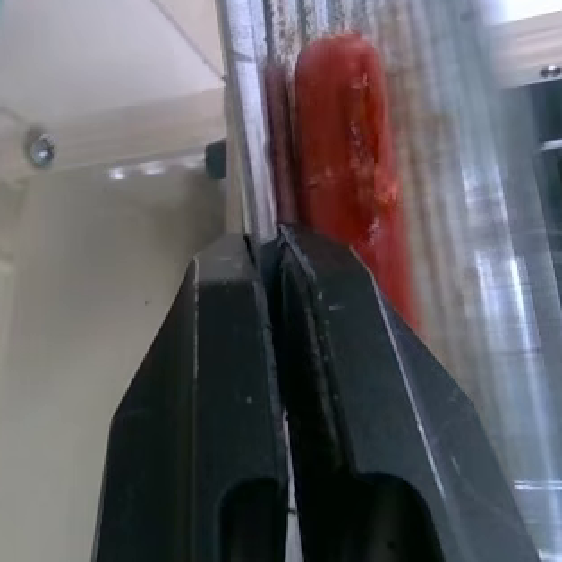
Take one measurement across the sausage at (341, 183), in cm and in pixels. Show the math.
Actual span ≈ 1.5 cm
Opposite edges: (300, 189), (397, 177)
Span in pixels = sqrt((397 - 300)^2 + (189 - 177)^2) = 98 px
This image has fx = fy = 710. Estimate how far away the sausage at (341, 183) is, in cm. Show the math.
Depth = focal length * actual span / span in pixels = 710 * 1.5 / 98 = 10.9 cm
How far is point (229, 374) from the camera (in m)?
0.065
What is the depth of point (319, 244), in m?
0.085
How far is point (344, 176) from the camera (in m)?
0.104
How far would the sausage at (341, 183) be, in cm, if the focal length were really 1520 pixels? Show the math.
Depth = focal length * actual span / span in pixels = 1520 * 1.5 / 98 = 23.3 cm
